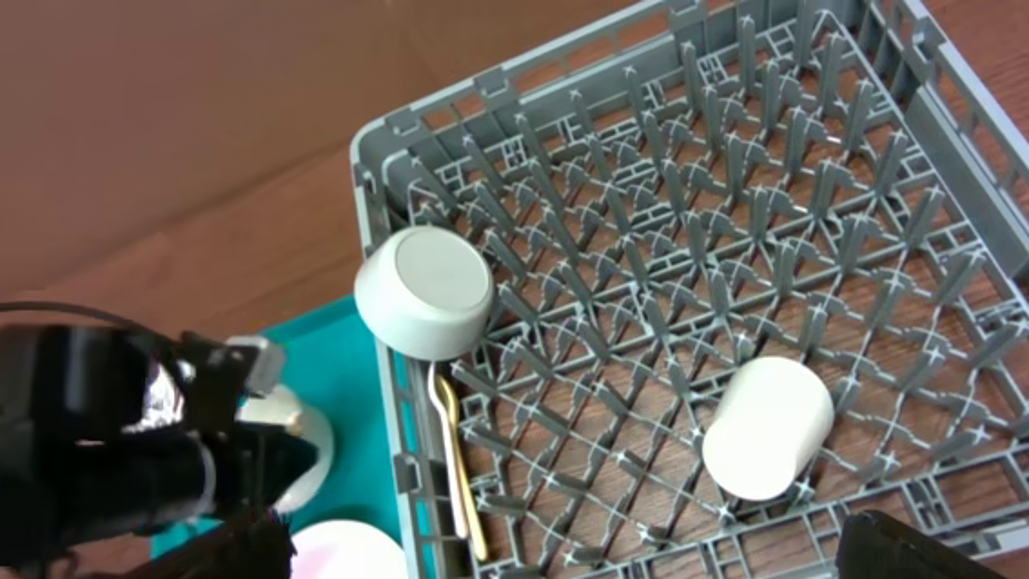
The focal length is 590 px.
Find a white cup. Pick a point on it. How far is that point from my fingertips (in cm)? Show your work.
Where the fingertips would meet: pixel (561, 540), depth: about 9.5 cm
White cup: pixel (768, 432), depth: about 34.9 cm
Ahead = object depth - fingertip depth = 34.9 - 9.5 = 25.4 cm
Right of the fingertips: about 12.2 cm
Down from the fingertips: about 3.0 cm
Total distance = sqrt(ahead^2 + right^2 + down^2) = sqrt(25.4^2 + 12.2^2 + 3.0^2) = 28.3 cm
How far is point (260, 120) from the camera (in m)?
0.665
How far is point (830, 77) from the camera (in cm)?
50.5
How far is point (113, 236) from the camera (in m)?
0.766
